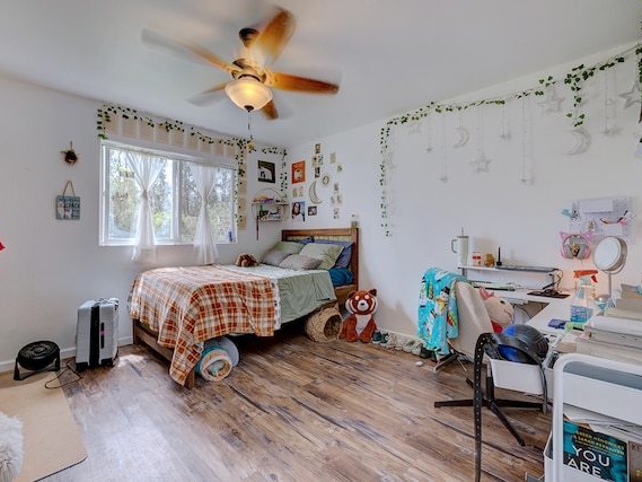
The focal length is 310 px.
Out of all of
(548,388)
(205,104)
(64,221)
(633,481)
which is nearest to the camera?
(633,481)

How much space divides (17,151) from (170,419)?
2.76 m

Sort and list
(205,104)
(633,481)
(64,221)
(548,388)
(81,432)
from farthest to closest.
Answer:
(64,221) → (205,104) → (81,432) → (548,388) → (633,481)

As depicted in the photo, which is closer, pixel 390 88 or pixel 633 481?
pixel 633 481

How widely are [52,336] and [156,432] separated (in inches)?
77.3

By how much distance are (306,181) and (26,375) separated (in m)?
3.59

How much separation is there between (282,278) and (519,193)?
7.63 feet

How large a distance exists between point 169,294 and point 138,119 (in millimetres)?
2100

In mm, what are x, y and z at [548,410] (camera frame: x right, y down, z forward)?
(1543, 1144, 2060)

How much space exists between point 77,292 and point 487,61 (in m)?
4.29

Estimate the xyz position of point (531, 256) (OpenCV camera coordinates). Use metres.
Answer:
(1.82, 0.14, 2.63)

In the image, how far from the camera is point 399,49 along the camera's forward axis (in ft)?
7.44

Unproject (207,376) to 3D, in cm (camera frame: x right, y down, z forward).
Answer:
(-93, 110, 256)

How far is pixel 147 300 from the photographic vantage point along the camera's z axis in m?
3.05

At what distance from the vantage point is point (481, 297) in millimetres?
2270

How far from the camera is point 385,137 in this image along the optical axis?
3.63 meters

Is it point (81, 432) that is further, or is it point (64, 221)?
point (64, 221)

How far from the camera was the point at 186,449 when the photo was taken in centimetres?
175

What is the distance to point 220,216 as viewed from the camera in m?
4.24

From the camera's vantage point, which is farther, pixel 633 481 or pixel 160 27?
pixel 160 27

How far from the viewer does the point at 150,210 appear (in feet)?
11.8

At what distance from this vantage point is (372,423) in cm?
198

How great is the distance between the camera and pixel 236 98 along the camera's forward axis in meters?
2.11
